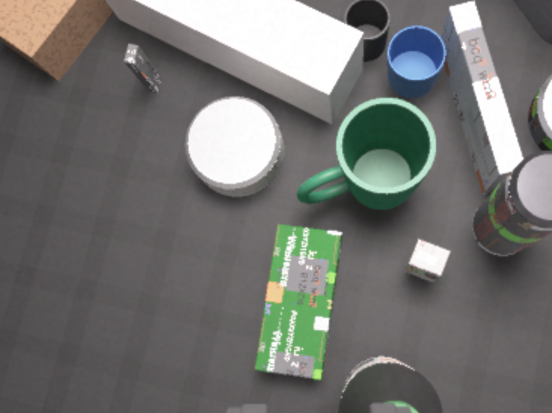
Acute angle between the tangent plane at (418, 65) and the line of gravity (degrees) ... 90 deg
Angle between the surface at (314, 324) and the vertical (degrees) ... 90 deg
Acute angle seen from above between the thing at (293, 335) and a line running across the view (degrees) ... 81 deg
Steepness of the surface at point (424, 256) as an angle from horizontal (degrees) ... 0 deg
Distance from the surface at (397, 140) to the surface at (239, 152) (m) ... 0.139 m
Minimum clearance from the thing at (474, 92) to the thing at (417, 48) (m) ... 0.006 m
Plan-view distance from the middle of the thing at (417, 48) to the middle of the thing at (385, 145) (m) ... 0.104 m
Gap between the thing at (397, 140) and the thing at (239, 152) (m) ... 0.038 m
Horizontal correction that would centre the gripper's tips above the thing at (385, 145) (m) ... 0.178 m
